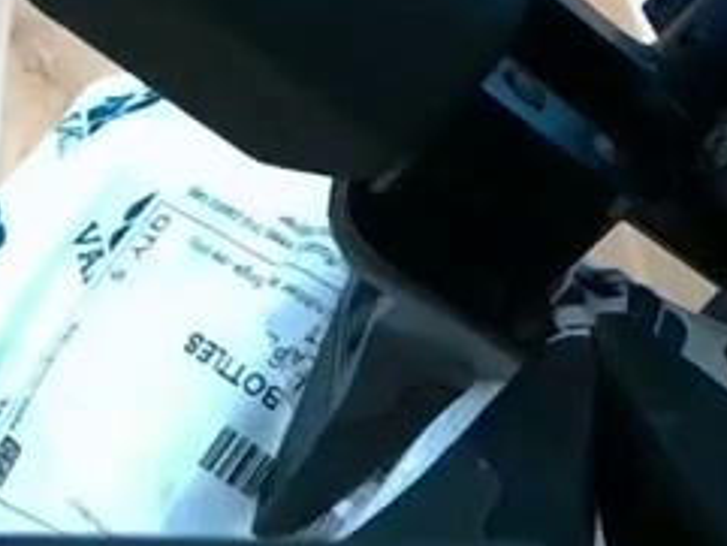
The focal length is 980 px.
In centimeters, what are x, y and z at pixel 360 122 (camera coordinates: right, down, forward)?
(0.0, -1.3, 8.6)

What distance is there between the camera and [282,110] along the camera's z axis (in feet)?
0.284

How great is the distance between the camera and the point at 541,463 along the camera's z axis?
7.1 cm

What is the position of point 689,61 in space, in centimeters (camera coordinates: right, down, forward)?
(3.8, -2.5, 10.9)

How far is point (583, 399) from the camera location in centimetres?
8.3

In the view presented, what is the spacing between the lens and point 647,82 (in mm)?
112

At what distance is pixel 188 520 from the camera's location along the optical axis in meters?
0.187

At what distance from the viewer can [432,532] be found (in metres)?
0.062

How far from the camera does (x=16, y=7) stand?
0.306 m

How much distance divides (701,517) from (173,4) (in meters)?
0.055

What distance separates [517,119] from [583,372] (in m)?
0.030

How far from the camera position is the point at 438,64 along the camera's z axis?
3.35 inches

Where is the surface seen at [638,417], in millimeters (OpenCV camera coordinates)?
(23, 12, 79)

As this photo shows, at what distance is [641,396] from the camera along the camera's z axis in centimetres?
8.2
